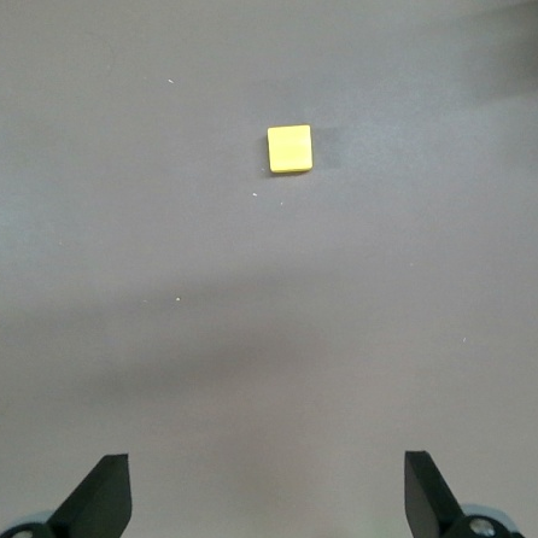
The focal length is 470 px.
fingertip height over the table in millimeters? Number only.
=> 463
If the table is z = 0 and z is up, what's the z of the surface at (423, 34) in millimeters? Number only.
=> 0
